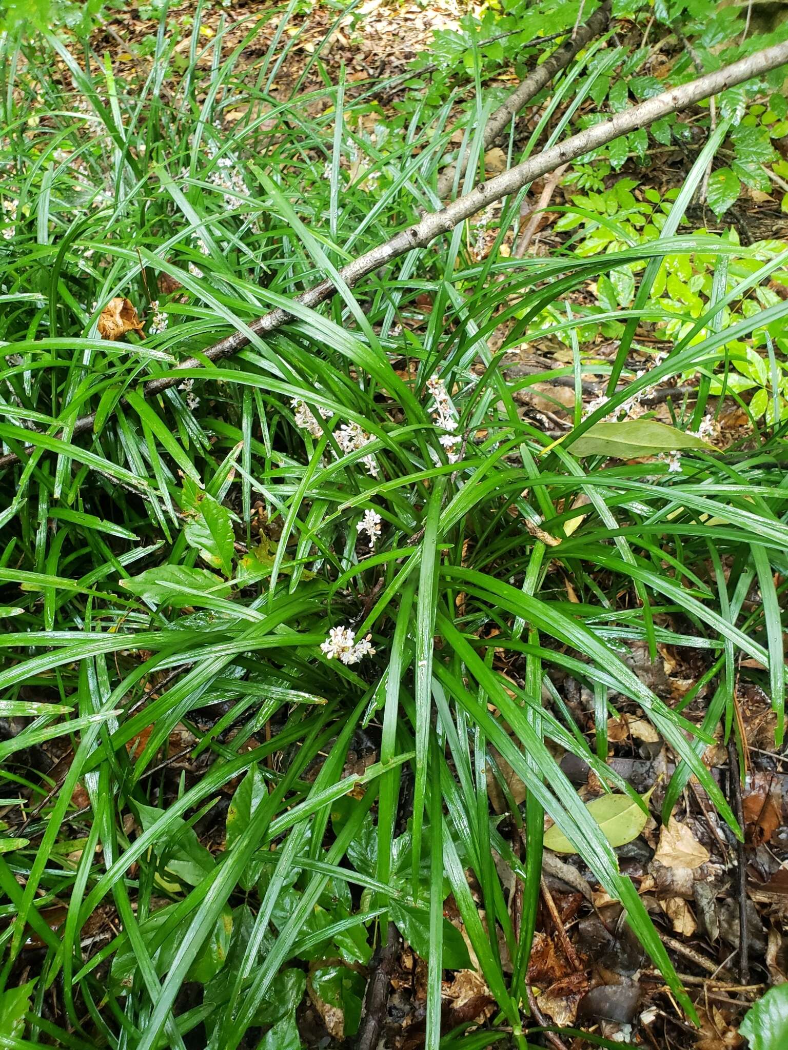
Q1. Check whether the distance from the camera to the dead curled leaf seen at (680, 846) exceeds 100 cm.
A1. no

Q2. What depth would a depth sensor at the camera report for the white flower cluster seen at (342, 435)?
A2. approximately 48.5 cm

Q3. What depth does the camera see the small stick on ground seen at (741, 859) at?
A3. approximately 40.7 cm

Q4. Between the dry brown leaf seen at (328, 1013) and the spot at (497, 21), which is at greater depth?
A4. the spot at (497, 21)

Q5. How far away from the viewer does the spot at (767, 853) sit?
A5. approximately 43.3 cm

